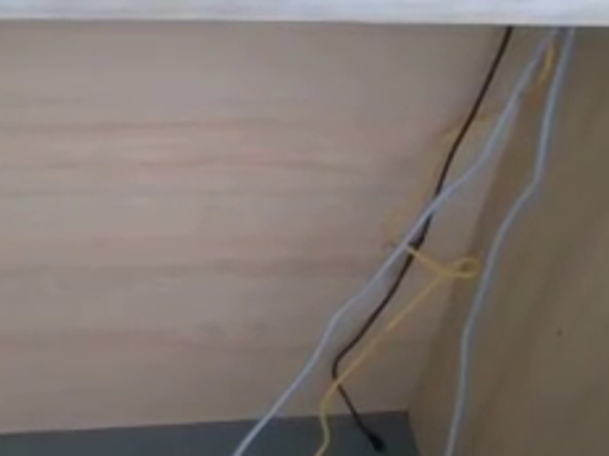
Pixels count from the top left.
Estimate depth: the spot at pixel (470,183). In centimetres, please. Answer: 88.4 centimetres
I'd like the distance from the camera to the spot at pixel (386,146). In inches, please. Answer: 32.9 inches
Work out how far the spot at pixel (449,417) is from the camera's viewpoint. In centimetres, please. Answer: 102.7 centimetres
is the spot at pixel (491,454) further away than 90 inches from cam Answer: Nope
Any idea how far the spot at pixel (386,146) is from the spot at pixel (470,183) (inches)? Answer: 4.2 inches
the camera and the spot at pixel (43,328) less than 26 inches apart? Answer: Nope
